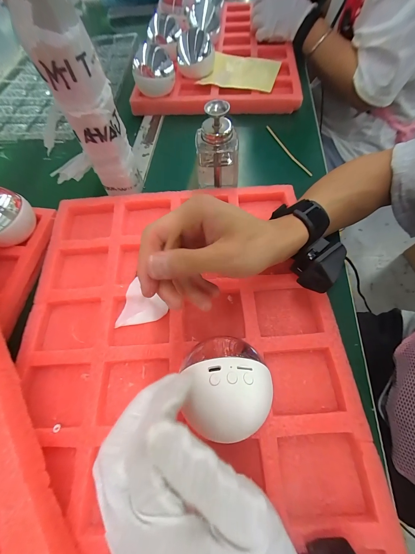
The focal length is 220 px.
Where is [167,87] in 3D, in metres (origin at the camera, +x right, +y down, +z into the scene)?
(-0.076, -0.360, 0.428)

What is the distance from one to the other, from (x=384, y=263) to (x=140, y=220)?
4.165 feet

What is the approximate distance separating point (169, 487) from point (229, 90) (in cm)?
57.9

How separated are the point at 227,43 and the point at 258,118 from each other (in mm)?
289

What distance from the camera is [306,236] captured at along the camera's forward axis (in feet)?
0.689

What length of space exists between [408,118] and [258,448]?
0.831 metres

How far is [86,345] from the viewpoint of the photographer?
0.815ft

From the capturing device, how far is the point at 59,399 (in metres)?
0.224

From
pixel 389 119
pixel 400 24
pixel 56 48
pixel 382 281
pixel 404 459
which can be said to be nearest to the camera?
pixel 56 48

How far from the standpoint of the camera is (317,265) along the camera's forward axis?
0.211 metres

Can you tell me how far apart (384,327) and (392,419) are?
14.2 cm

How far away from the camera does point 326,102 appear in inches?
22.91

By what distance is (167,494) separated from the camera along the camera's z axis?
0.104 m

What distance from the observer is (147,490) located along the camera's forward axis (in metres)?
0.104

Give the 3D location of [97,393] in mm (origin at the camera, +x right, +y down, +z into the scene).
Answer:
(-106, 111, 215)

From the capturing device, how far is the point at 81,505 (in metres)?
0.178

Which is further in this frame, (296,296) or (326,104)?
(326,104)

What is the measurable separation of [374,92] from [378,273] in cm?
89.4

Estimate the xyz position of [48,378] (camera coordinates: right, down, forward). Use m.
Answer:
(-0.163, 0.104, 0.230)

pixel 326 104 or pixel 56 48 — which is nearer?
pixel 56 48

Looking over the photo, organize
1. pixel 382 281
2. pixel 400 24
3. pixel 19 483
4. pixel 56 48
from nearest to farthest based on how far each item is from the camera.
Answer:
pixel 19 483 < pixel 56 48 < pixel 400 24 < pixel 382 281

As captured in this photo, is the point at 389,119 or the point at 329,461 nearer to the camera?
the point at 329,461

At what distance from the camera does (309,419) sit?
196 mm
